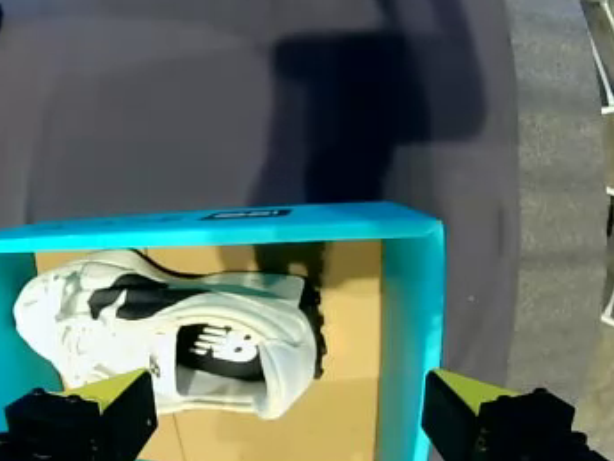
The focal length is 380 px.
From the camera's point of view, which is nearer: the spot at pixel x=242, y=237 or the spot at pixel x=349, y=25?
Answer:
the spot at pixel x=242, y=237
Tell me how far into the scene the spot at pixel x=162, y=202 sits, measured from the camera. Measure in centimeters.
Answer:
~31.8cm
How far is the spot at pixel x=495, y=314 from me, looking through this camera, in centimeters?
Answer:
~32.1cm
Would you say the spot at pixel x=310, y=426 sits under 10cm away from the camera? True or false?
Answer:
false
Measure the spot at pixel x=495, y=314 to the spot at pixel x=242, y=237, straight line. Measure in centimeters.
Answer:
~26.5cm
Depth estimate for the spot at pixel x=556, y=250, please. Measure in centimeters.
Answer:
~31.3cm
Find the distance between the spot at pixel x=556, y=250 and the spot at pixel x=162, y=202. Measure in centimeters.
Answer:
~37.7cm
